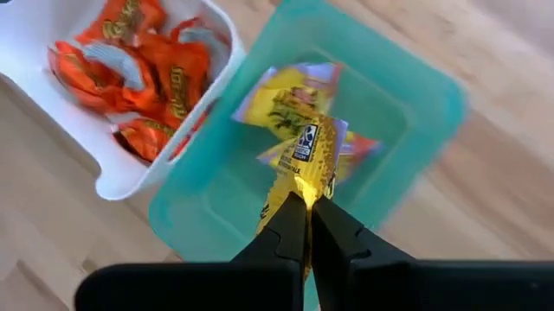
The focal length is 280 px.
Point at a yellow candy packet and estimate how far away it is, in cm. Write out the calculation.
Location: (293, 92)
Edges: (264, 74), (311, 111)
Span in the image = √((311 - 264)² + (111 - 74)²) = 60 px
Physical span ≈ 4.3 cm
Depth = focal length · physical span / span in the image = 280 · 4.3 / 60 = 20.1 cm
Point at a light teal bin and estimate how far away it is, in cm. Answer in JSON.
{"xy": [399, 102], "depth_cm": 22.2}
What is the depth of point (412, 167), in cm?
22.1
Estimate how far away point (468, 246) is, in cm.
21.7
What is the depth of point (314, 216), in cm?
8.6
